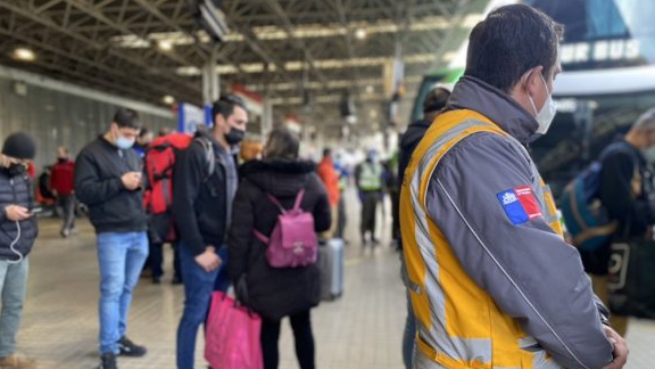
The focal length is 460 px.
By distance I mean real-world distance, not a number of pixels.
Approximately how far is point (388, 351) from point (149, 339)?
2.05 m

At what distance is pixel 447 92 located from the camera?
2795 millimetres

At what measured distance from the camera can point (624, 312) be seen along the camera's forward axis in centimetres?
311

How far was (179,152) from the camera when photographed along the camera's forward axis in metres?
2.86

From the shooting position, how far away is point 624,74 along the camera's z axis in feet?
17.3

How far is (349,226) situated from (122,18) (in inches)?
365

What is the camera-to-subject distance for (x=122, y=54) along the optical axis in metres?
18.3

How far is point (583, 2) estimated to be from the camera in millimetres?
5552

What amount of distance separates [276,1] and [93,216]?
11667 millimetres

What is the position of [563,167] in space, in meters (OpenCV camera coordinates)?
(2.91, -0.20, 5.66)

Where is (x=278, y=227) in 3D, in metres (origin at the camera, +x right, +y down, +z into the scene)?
(-0.28, 0.24, 2.61)

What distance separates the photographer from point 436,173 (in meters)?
1.14

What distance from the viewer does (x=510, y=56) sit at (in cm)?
117

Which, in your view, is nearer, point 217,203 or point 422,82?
point 217,203

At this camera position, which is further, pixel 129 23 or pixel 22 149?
pixel 129 23

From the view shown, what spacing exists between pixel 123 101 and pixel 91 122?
0.84 metres

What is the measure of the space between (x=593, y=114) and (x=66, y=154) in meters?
6.39

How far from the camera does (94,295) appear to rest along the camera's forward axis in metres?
5.46

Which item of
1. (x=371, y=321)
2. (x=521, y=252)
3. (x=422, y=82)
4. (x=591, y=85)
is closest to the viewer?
(x=521, y=252)

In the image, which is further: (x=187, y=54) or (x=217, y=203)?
(x=187, y=54)

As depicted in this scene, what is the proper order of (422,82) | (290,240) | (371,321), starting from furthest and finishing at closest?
(422,82), (371,321), (290,240)

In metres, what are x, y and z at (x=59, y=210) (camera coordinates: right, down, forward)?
(-4.25, 0.41, 7.45)

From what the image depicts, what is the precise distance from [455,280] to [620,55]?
5.52 meters
